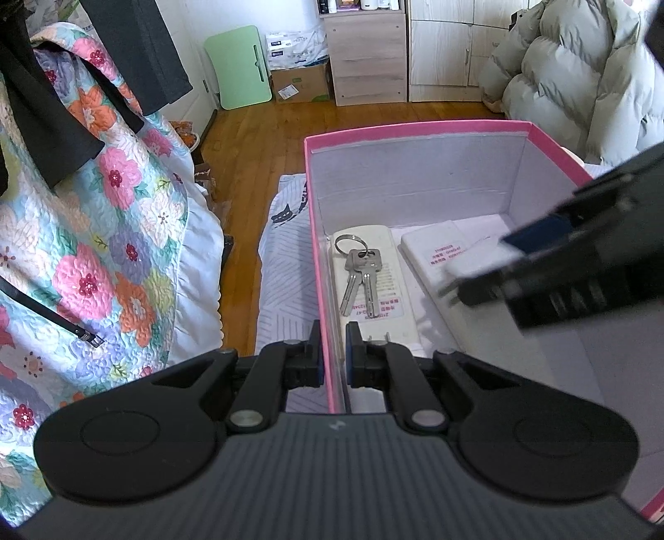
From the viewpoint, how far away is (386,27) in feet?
4.50

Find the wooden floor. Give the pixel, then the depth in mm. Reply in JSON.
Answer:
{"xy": [266, 136], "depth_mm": 1688}

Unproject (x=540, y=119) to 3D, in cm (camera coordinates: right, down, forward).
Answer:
(62.1, -41.5, 71.6)

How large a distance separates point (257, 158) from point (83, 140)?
44.65 inches

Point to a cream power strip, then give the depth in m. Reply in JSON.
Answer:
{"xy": [379, 287], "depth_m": 0.235}

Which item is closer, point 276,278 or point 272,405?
point 272,405

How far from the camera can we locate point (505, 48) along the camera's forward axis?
2.828ft

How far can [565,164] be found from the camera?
18.4 centimetres

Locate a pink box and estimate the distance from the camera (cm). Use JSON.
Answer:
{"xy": [415, 126], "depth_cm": 21.9}

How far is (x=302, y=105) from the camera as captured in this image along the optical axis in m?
1.88

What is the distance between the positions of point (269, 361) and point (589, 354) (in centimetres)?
24.5

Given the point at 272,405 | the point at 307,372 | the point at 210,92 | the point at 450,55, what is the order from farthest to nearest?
the point at 210,92, the point at 450,55, the point at 307,372, the point at 272,405

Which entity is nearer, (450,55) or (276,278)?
(276,278)

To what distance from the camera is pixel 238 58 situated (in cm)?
176.3

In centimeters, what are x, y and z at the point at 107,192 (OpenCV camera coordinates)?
(-57.9, -16.3, 62.1)

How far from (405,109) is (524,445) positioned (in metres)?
1.95

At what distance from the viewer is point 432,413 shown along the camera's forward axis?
0.197 ft

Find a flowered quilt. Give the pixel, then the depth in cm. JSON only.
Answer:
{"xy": [96, 232], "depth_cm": 57.6}

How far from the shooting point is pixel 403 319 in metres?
0.22

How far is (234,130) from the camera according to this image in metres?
1.80

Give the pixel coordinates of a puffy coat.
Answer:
(581, 71)

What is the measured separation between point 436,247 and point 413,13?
1719 mm
